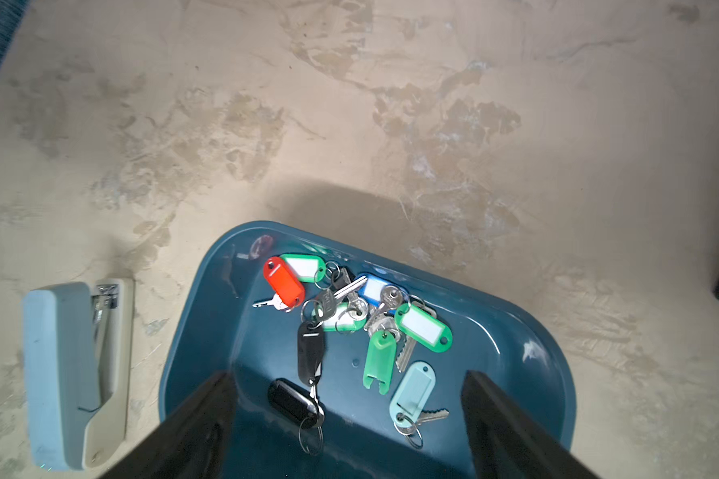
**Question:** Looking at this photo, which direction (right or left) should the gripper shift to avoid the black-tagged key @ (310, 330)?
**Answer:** Right

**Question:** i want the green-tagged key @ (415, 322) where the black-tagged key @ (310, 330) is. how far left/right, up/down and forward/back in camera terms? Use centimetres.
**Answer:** 8.7 cm left / 1.2 cm down / 1.7 cm forward

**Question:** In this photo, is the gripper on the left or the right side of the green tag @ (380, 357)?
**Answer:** Left

